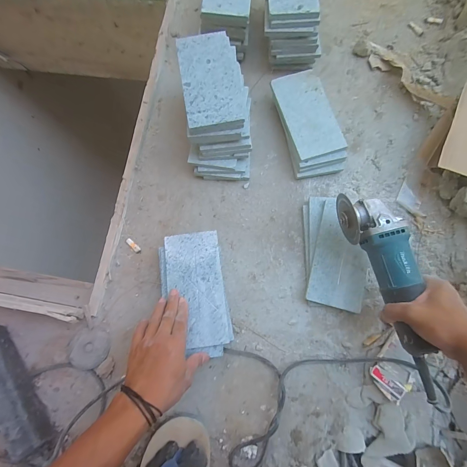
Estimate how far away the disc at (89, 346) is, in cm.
50.3
